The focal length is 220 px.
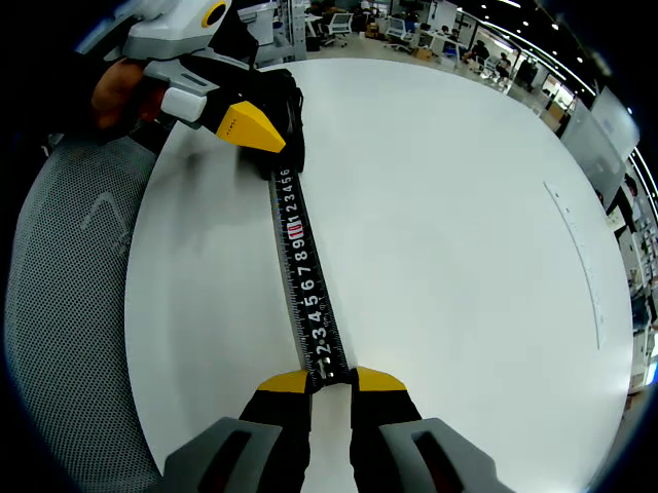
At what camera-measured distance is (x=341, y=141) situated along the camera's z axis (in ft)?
0.675

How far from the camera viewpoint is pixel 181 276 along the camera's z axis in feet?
0.485

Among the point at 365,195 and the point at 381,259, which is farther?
the point at 365,195

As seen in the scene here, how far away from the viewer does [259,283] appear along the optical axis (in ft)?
0.486

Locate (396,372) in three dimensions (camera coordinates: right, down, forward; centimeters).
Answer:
(4.3, 7.4, 12.7)

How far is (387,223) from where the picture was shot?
6.63 inches

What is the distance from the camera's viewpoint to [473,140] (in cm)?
23.1

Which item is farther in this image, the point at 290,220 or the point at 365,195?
the point at 365,195

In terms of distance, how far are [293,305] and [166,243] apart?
143 millimetres

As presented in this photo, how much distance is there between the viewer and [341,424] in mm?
113

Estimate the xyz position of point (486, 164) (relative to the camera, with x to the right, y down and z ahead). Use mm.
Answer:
(203, -127, 211)

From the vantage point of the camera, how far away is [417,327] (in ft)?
0.456

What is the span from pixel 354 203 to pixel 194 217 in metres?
0.144

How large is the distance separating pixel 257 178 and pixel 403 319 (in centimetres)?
17.3

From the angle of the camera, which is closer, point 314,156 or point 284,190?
point 284,190

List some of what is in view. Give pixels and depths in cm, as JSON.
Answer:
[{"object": "black numbered blade", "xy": [303, 267], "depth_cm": 12.7}]

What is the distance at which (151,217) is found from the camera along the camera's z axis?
171mm

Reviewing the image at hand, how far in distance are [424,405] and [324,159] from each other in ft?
0.734
